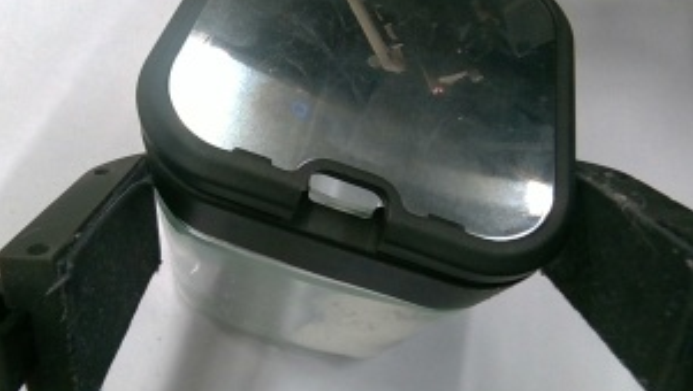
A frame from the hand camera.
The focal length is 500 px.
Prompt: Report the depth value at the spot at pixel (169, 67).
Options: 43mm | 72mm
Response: 72mm

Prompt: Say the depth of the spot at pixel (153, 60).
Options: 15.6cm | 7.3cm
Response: 7.3cm

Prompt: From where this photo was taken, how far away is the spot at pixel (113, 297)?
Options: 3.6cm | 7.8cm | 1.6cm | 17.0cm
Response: 7.8cm

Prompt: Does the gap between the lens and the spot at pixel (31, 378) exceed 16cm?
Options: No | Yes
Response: No

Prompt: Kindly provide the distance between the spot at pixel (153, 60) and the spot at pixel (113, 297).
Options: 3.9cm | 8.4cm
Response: 3.9cm

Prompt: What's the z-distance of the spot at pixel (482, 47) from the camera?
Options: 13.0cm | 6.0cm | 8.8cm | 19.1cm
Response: 8.8cm

